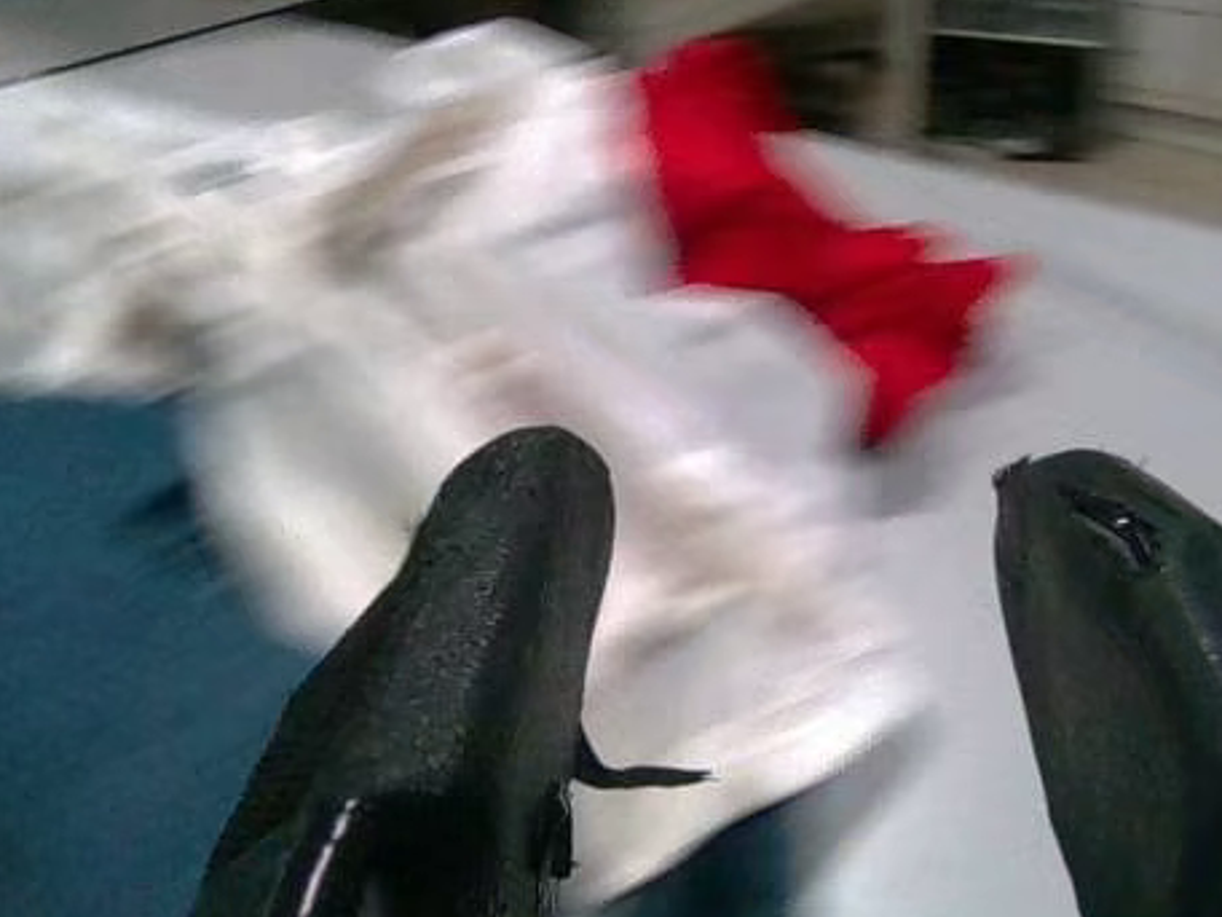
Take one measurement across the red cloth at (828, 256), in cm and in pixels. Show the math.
True span ≈ 12.6 cm
Endpoints: (632, 81), (954, 369)
Span in pixels = √((954 − 632)² + (369 − 81)²) = 432 px
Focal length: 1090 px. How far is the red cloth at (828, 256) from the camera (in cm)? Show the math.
Depth = focal length × true span / span in pixels = 1090 × 12.6 / 432 = 31.8 cm
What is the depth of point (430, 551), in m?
0.078
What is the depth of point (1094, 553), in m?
0.078
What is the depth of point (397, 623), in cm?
6.9
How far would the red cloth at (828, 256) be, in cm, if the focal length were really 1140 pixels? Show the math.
Depth = focal length × true span / span in pixels = 1140 × 12.6 / 432 = 33.2 cm
